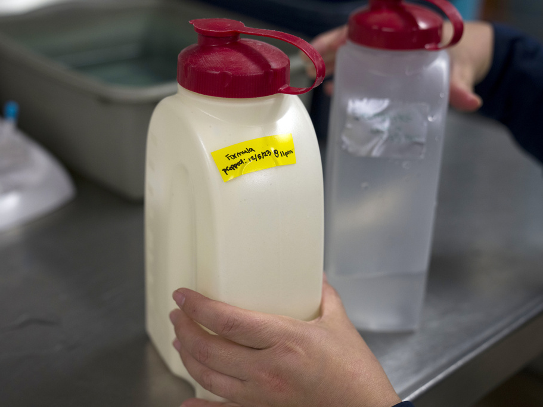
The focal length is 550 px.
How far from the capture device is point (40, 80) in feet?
3.42

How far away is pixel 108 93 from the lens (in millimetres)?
919

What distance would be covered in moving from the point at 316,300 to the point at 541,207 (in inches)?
28.3

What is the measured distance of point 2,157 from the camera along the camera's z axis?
997 millimetres

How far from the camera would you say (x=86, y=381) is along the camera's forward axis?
2.12 ft

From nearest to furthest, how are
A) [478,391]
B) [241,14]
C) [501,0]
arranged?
[478,391] → [241,14] → [501,0]

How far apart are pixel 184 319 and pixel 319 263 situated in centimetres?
15

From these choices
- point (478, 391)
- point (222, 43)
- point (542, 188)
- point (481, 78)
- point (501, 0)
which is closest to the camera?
point (222, 43)

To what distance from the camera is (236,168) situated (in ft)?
1.61

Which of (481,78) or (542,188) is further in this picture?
(542,188)

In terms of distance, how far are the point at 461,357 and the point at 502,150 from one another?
76 cm

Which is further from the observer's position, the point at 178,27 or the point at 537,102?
the point at 178,27

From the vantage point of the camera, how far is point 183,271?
578 millimetres

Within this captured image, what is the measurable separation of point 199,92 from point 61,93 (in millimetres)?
621

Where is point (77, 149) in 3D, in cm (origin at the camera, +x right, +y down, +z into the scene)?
(-38, -11, 108)

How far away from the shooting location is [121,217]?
101 centimetres

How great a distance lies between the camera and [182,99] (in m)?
0.52

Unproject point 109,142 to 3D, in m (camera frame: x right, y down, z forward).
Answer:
(-0.29, -0.11, 0.98)

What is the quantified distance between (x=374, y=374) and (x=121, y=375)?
0.30 m

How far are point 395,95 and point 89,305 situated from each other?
0.50 metres

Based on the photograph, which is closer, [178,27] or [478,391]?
[478,391]

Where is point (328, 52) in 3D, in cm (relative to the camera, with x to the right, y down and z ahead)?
(9, -24, 89)

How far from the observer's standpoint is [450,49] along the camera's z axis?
900 millimetres
